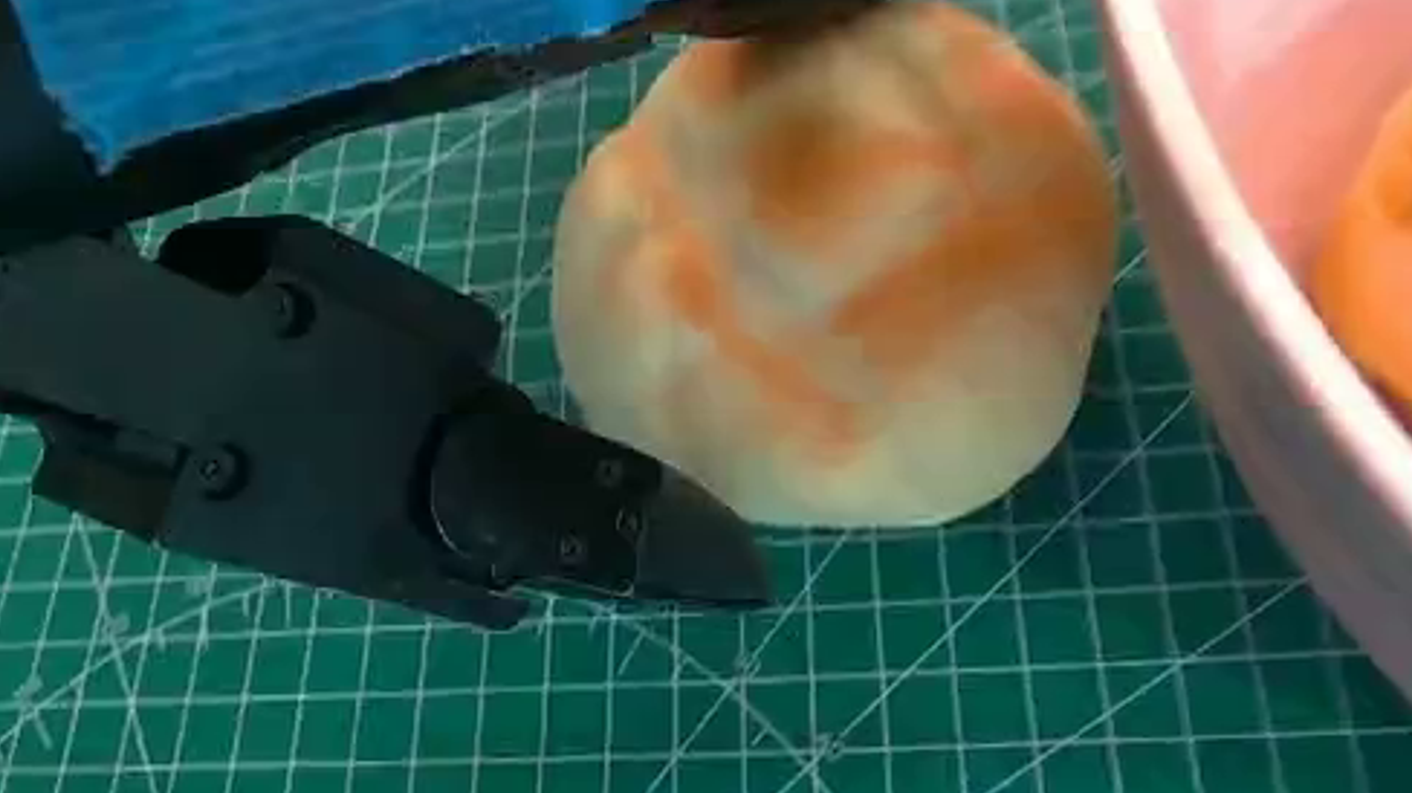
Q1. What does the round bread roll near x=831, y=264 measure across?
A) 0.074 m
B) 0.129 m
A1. A) 0.074 m

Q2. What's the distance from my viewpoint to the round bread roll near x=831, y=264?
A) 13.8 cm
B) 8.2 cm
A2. A) 13.8 cm

